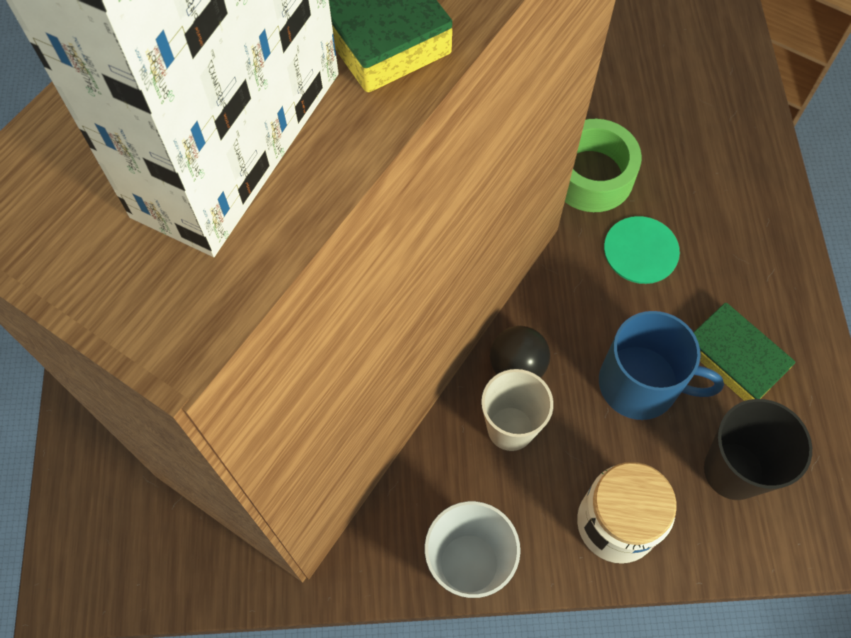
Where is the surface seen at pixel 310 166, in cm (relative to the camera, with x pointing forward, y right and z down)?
(54.2, -6.6, -8.8)

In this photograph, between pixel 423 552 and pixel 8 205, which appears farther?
pixel 423 552

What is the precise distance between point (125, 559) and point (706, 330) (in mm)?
679

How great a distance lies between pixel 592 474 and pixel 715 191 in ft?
1.314

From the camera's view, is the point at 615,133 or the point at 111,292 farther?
the point at 615,133

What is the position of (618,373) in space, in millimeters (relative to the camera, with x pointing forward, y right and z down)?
(982, 201, 57)

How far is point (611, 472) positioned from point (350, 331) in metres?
0.386

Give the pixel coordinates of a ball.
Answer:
(520, 351)

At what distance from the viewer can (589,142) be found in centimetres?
117.6

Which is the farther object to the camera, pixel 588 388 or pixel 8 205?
pixel 588 388

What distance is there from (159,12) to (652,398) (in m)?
0.728

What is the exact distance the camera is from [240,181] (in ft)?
1.663

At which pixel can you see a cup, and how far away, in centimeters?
(515,408), 104.7 centimeters

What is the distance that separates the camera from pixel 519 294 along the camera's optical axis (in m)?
1.109

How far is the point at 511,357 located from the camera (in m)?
1.010

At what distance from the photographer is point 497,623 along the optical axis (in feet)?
6.119

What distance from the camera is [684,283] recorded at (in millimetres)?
1115

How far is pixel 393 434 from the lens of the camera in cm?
95.4

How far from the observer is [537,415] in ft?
3.316
